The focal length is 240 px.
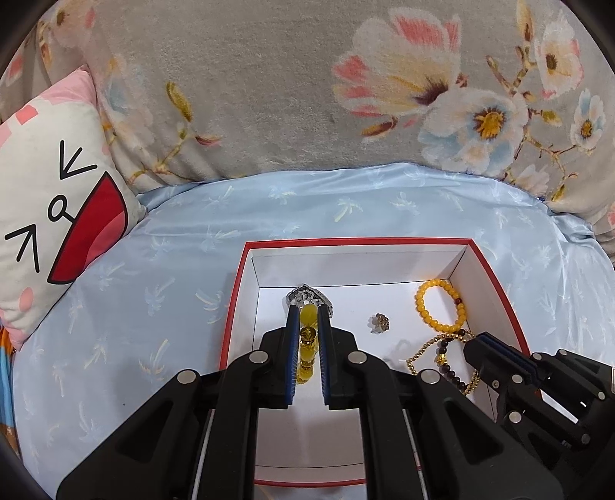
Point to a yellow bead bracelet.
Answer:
(308, 347)

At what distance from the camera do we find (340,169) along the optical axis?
1.215ft

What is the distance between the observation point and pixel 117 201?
289mm

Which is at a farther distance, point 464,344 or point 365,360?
point 464,344

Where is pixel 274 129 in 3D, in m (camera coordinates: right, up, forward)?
(-0.049, 0.176, 0.315)

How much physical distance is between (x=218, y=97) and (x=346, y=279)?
11.54 inches

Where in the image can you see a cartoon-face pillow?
(50,215)

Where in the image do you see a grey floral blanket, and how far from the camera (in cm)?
(308, 96), 27.2 cm

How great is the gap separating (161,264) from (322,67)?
1.068 ft

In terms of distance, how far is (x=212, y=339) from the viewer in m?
0.202

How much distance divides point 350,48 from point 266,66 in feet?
0.358

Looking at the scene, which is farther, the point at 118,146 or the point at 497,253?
the point at 118,146

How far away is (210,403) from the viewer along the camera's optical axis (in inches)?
2.53

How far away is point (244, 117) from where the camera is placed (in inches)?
11.57

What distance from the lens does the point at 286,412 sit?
0.157 meters

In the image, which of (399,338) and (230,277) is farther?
(230,277)

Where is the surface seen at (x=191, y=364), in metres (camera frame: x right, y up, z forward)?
(-0.107, -0.106, 0.181)

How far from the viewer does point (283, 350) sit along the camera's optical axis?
8.5cm

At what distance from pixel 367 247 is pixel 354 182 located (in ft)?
0.574

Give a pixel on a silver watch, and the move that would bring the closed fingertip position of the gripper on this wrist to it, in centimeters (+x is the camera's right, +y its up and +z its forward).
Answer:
[305, 294], offset (-0.2, -0.9, 9.9)

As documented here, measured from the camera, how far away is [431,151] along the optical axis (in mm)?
336
